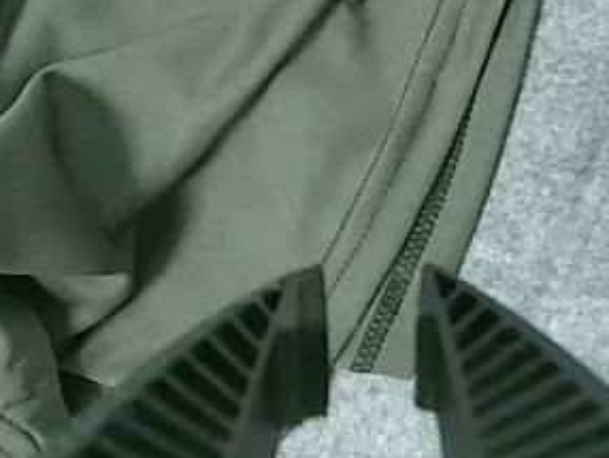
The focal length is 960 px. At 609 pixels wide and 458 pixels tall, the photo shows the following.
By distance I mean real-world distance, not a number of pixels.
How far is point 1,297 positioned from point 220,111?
2.93 inches

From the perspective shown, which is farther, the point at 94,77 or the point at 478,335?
the point at 94,77

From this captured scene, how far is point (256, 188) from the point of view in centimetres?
28.4

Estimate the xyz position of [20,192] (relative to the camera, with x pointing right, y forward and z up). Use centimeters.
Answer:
(-6.9, 24.4, 0.9)

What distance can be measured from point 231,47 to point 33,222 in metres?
0.071

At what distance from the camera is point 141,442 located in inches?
3.95

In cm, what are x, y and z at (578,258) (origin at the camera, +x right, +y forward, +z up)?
(7.8, 27.0, -0.9)

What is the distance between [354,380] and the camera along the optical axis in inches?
11.24

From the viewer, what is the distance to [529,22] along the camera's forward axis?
0.876 ft

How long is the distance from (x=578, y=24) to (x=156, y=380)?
0.197 m

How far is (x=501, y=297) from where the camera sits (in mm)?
274

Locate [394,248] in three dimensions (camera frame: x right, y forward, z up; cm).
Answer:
(2.6, 27.6, -0.6)

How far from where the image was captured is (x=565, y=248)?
0.888 ft

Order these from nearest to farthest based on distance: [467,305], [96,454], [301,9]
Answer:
[96,454]
[467,305]
[301,9]

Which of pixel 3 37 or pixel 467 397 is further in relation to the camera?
pixel 3 37

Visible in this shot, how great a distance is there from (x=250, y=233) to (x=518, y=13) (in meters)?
0.101

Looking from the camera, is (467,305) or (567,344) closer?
(467,305)

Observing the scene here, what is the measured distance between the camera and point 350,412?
28.6 centimetres

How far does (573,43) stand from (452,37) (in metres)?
0.035

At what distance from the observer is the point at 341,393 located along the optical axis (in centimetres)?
28.6

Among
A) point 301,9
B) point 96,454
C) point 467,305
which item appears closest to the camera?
point 96,454

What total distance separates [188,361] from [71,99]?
17.3 centimetres

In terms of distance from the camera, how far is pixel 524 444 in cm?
9.8
